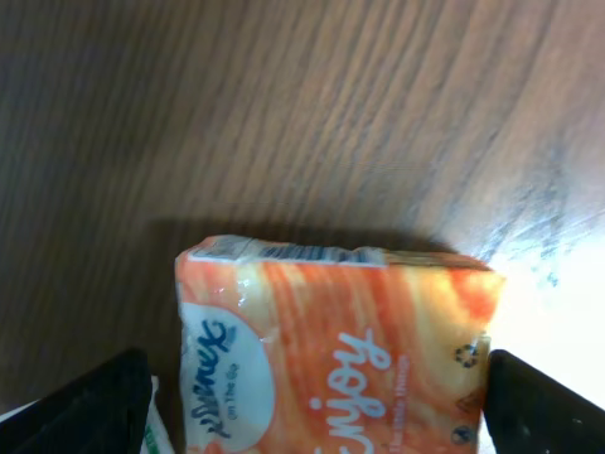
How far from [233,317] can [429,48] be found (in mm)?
88

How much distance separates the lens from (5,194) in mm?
125

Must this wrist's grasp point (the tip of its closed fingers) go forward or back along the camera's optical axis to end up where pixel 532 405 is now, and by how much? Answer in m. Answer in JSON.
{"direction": "back", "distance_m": 0.022}

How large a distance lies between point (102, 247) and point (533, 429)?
118mm

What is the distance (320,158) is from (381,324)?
5.1 cm

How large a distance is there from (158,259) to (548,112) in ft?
0.389

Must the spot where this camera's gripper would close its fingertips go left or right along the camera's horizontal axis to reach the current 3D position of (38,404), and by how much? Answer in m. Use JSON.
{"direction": "left", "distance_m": 0.046}

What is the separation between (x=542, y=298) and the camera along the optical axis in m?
0.113

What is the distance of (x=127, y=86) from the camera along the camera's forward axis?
0.395 feet

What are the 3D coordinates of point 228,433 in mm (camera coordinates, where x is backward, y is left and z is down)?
(-93, 17, 47)

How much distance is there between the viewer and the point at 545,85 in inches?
4.33

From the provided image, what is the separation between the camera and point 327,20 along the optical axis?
0.115 meters

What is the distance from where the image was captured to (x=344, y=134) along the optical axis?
116mm

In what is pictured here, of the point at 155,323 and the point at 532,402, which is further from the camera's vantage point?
the point at 155,323

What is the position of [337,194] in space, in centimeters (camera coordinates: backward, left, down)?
(-11.7, -1.0, -0.9)

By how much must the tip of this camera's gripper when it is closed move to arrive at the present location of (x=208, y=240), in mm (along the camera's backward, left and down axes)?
(-17, 27, -30)

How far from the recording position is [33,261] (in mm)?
126

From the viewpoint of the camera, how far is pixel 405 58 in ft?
0.371

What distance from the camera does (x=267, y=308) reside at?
8.9cm

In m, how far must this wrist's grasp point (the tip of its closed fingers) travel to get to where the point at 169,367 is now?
0.051

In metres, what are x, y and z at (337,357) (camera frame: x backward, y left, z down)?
(-0.089, -0.008, 0.028)

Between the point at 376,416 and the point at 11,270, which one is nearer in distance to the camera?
the point at 376,416

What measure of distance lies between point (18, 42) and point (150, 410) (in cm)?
11.5

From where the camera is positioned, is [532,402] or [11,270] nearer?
[532,402]

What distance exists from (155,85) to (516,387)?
119 millimetres
